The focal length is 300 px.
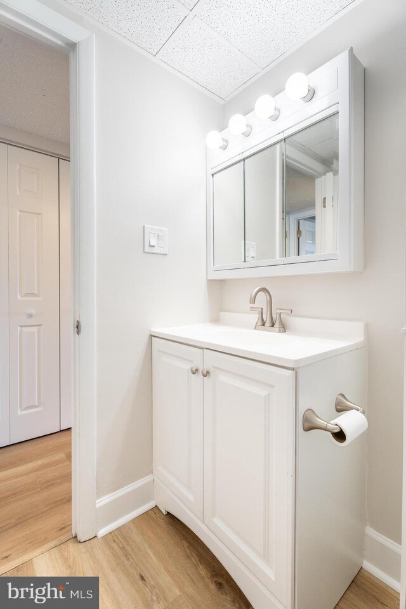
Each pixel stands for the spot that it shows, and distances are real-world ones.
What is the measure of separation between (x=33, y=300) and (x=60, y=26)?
1.57 metres

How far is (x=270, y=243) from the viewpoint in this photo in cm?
138

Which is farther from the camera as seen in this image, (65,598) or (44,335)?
(44,335)

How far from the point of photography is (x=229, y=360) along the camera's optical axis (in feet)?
3.22

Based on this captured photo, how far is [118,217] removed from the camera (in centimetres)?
130

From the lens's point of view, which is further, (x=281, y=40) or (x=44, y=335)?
(x=44, y=335)

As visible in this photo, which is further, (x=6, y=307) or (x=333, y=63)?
(x=6, y=307)

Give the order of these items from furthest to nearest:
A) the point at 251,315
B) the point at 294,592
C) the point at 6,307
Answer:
the point at 6,307 → the point at 251,315 → the point at 294,592

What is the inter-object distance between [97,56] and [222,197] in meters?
0.80

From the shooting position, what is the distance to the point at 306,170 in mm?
1220

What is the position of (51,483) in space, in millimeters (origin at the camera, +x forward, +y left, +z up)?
(1624, 830, -980)

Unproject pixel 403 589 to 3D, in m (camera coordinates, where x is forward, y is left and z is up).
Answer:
(0.77, -0.52, -0.74)

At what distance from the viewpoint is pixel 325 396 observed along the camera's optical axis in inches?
35.6

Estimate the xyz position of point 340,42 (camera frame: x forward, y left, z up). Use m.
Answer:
(1.18, -0.55, 1.04)

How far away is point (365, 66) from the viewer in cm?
110

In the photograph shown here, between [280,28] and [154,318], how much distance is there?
134 centimetres

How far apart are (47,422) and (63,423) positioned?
4.5 inches

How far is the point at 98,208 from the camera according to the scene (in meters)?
1.24

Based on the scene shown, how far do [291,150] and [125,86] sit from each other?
788mm

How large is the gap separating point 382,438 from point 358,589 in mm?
516

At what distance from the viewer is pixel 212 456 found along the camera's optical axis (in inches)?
42.0

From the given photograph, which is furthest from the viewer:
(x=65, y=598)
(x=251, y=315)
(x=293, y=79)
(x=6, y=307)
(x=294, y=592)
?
(x=6, y=307)

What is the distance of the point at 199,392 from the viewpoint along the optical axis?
112cm
